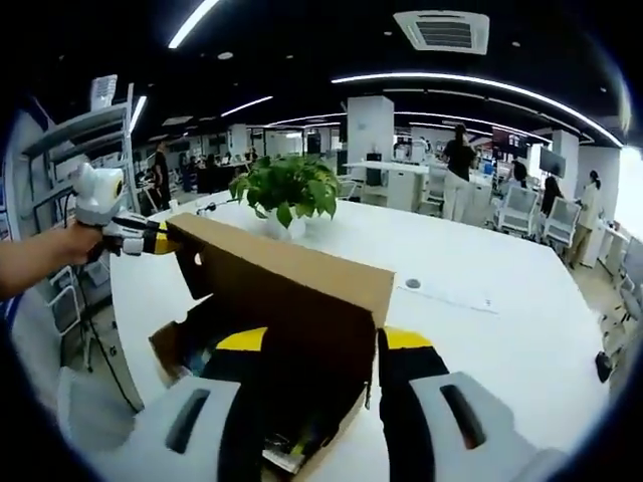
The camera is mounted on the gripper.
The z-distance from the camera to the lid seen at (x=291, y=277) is 130mm.
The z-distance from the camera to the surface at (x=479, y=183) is 2162mm.
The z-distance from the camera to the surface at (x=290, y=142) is 5959mm.
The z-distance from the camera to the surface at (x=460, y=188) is 2204mm.
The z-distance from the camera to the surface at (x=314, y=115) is 5597mm.
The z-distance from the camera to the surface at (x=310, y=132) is 5783mm.
